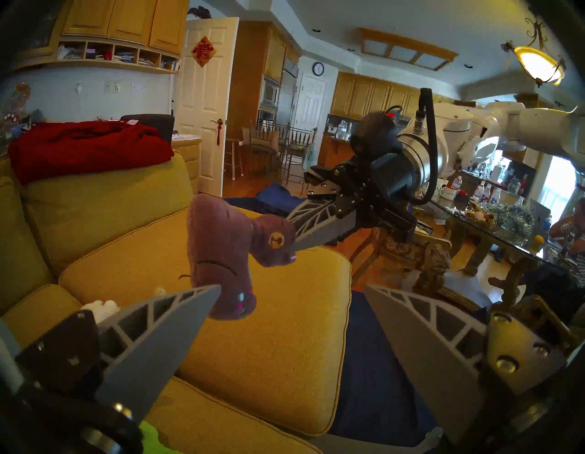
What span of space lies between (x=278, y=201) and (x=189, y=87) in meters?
1.697

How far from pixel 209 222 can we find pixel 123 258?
553 millimetres

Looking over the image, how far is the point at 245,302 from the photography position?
143 mm

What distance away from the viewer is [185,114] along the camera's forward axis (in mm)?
2433

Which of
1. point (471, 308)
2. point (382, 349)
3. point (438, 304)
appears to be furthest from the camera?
point (471, 308)

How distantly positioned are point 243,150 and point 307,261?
3.275 m

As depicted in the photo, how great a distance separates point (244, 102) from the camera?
130.97 inches

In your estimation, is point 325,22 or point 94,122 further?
point 325,22

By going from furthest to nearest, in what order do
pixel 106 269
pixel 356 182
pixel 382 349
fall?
pixel 382 349 > pixel 106 269 > pixel 356 182

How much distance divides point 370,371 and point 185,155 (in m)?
2.359

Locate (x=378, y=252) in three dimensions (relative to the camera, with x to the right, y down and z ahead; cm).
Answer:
(60.9, 17.9, 154.7)

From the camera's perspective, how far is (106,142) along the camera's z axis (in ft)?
1.948

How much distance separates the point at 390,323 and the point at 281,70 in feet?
15.068

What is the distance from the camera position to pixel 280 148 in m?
3.498

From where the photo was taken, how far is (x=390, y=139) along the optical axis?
0.675ft

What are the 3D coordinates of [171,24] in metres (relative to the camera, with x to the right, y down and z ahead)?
(-1.135, -1.908, 1.658)

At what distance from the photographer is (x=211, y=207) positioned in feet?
0.447

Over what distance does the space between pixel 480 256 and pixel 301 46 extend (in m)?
4.475

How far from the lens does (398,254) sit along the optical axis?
4.723 ft

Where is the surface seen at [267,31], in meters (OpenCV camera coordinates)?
(-0.365, -2.871, 2.861)

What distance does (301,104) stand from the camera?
482.6 cm

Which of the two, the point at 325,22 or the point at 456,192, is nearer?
the point at 456,192
